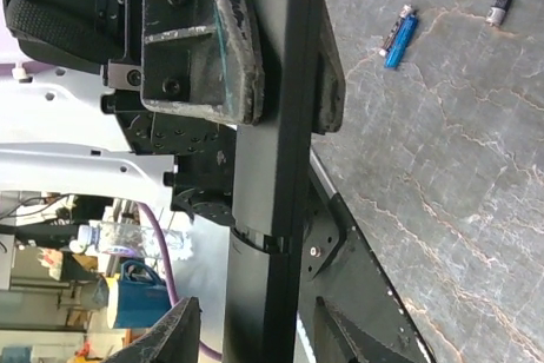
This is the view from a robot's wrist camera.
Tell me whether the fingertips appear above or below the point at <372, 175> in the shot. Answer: In the shot, the fingertips are below the point at <372, 175>.
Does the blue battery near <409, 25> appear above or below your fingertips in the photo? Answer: The blue battery near <409, 25> appears above the fingertips in the photo.
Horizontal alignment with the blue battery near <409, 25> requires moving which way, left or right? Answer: Confirmed: right.
